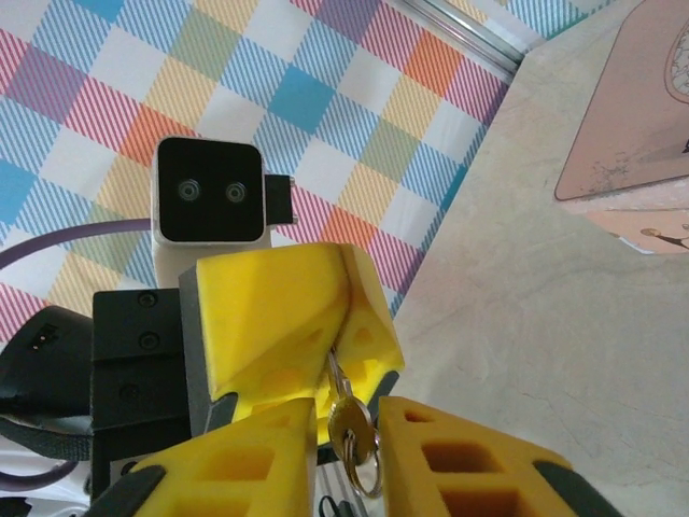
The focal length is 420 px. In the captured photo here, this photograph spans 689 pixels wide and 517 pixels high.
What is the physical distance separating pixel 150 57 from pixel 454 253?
56.3cm

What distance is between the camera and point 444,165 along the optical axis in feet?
2.551

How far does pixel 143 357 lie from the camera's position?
0.138m

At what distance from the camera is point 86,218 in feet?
2.193

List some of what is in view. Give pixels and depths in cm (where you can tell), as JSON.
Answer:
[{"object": "key", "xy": [347, 423], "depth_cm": 8.6}, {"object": "thin ring", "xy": [366, 474]}]

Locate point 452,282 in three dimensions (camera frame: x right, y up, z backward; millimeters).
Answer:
(155, -31, -578)

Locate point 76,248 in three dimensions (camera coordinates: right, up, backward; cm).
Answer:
(-42.0, 1.9, -67.1)

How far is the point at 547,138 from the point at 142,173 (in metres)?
0.596

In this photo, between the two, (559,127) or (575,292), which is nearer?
(575,292)

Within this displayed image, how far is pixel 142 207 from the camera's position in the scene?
68.3cm

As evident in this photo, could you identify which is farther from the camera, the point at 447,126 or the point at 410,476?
the point at 447,126

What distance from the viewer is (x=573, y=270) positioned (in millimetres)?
383

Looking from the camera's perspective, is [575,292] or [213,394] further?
[575,292]

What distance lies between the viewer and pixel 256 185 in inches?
7.01

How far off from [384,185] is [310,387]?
68.6 cm

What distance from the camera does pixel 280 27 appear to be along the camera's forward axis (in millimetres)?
696

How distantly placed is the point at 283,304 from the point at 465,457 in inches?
1.74

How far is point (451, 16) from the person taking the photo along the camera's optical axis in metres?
0.729
